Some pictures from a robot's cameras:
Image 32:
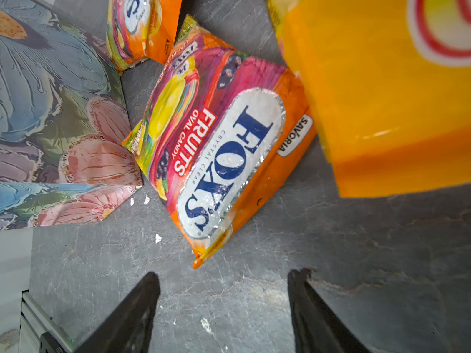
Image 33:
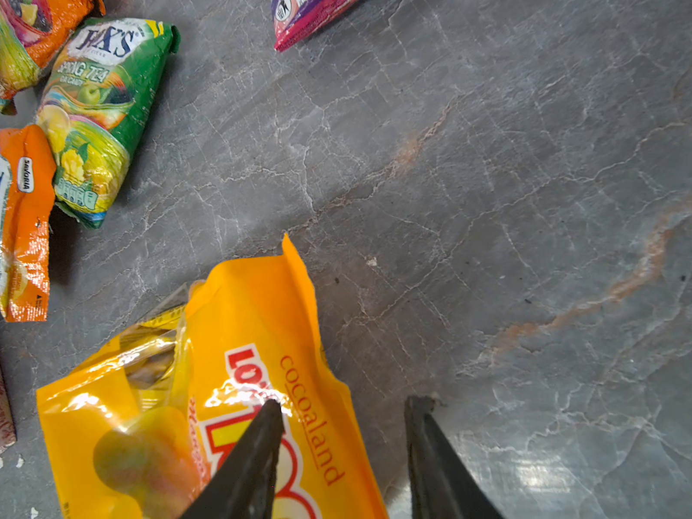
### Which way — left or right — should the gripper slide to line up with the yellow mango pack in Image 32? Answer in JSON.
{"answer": "right"}

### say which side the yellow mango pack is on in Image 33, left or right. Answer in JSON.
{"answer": "left"}

